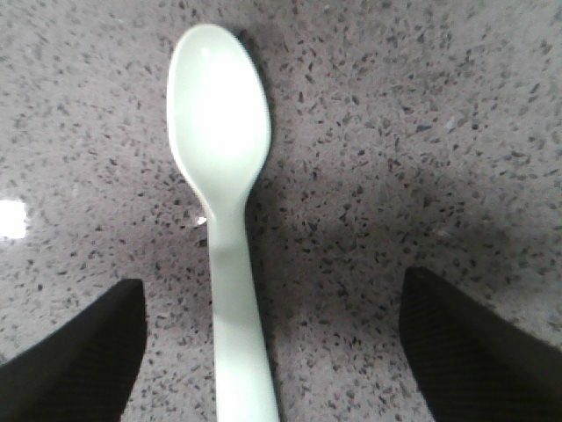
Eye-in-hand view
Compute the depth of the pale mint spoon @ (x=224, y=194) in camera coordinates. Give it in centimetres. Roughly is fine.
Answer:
14 centimetres.
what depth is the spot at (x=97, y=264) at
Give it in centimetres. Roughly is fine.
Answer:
16 centimetres.
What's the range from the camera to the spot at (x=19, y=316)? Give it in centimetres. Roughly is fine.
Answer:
16 centimetres.
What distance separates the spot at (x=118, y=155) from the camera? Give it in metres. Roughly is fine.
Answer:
0.15 metres.
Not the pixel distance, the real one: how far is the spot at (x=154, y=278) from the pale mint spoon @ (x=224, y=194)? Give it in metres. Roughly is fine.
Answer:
0.04 metres.
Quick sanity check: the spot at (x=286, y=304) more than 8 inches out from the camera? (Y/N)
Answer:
N.
